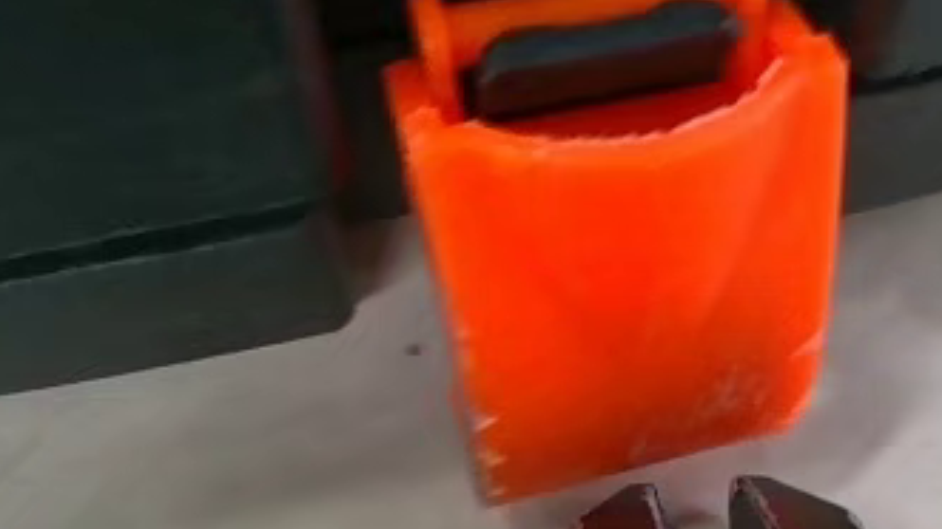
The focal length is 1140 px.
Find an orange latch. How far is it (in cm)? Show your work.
Position in the image: (630, 246)
Edge pixels: (430, 251), (840, 155)
Apparent size = sqrt((840 - 430)**2 + (251 - 155)**2) = 421 px
Real size ~ 2.9 cm
Distance from the camera = focal length * real size / apparent size = 1140 * 2.9 / 421 = 7.9 cm
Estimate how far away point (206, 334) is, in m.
0.10
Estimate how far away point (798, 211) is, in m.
0.08
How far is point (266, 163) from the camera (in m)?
0.08
